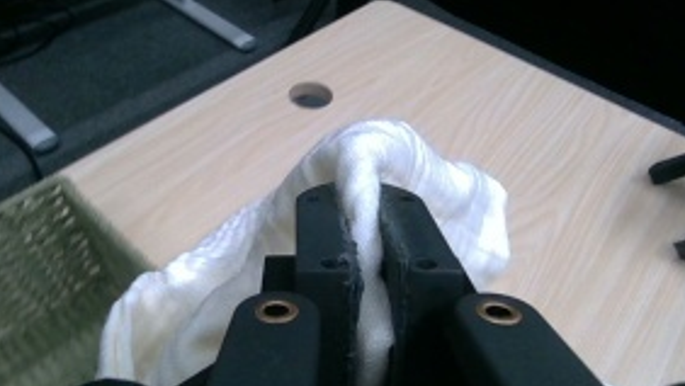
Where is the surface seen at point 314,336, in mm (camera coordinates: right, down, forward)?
(-4, 18, 67)

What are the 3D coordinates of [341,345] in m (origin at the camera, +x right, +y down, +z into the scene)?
(0.000, 0.023, 0.080)

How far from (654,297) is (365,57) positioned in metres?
0.401

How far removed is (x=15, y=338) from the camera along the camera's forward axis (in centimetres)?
36.1

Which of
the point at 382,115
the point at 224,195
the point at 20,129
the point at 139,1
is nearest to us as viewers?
the point at 224,195

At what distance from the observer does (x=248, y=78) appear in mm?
603

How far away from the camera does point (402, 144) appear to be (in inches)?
5.66

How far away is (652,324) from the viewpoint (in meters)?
0.441

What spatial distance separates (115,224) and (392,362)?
41.4 centimetres

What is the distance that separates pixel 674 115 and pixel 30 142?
5.849 ft

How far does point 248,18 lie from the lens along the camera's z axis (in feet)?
6.504

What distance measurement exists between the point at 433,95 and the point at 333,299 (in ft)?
1.844

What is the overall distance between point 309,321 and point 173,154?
468 millimetres

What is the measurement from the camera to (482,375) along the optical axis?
0.064 metres

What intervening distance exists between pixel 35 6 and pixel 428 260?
2251 mm

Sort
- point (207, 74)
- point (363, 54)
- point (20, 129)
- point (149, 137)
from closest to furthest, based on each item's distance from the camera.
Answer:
point (149, 137)
point (363, 54)
point (20, 129)
point (207, 74)

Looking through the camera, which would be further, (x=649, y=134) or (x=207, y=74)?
(x=207, y=74)

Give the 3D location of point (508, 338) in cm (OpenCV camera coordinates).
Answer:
(2.1, 1.8, 6.8)

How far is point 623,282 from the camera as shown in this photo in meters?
0.465

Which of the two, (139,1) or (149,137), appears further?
(139,1)

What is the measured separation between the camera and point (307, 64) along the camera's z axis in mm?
636

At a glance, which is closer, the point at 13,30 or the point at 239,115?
the point at 239,115

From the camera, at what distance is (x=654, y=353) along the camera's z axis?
0.423 meters
